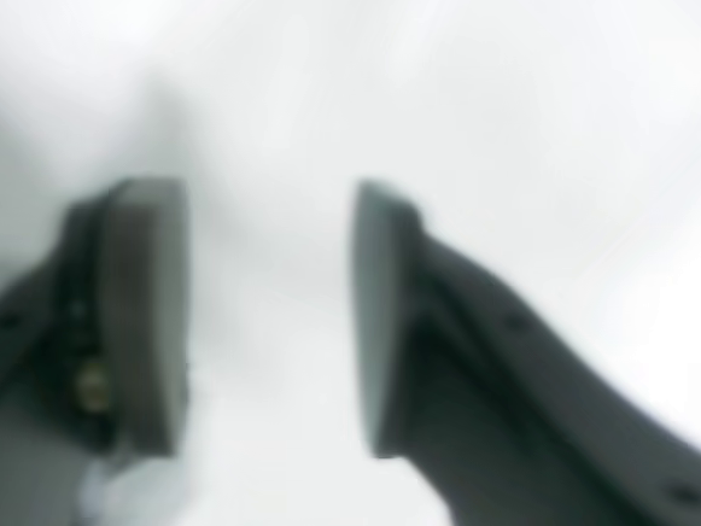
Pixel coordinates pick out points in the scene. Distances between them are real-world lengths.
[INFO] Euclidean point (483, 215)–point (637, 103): 5 centimeters
